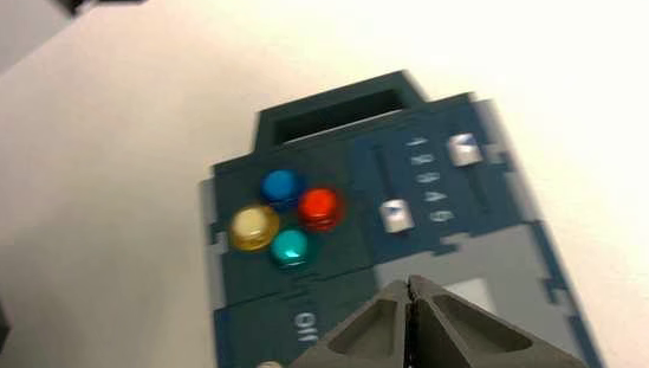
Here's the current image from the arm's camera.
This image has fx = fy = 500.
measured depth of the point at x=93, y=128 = 54.8 centimeters
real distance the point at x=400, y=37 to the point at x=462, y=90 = 9.4 centimeters
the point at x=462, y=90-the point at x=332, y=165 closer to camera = the point at x=332, y=165
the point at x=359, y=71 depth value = 50.3 centimeters
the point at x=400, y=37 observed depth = 51.2 centimeters
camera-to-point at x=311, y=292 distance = 31.4 centimeters
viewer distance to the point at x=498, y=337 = 9.0 centimeters
